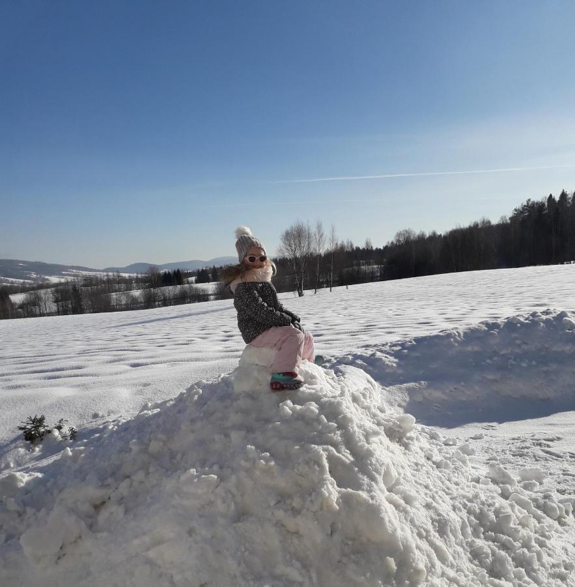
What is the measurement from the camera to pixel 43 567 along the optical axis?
6.55 ft

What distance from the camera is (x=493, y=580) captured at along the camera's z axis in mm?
2088

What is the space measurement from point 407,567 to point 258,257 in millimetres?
2309

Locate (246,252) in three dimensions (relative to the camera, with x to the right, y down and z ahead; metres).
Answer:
(-0.35, -0.35, 3.16)

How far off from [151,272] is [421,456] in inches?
2672

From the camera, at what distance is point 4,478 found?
265cm

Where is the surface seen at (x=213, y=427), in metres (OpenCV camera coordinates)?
(-0.51, 0.93, 2.58)

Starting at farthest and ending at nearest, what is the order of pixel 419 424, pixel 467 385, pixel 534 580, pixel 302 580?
pixel 467 385, pixel 419 424, pixel 534 580, pixel 302 580

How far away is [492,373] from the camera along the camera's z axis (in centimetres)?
538

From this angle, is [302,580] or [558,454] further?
[558,454]

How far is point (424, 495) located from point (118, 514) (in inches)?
74.3

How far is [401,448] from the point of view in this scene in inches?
111

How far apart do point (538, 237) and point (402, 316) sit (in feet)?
148

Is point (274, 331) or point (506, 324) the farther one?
point (506, 324)

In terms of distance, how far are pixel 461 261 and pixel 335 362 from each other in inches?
1854

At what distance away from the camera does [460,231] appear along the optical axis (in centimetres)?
5097

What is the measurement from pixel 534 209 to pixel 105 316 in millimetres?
52024

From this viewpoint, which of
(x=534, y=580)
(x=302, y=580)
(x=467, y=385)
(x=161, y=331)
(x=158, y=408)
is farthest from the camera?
(x=161, y=331)

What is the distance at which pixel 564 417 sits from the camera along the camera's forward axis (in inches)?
181

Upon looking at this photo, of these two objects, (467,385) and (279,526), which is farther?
(467,385)

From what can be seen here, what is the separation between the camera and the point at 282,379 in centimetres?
273

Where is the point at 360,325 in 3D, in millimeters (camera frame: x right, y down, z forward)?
(1715, 743, 8734)

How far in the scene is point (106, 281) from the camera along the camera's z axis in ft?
239
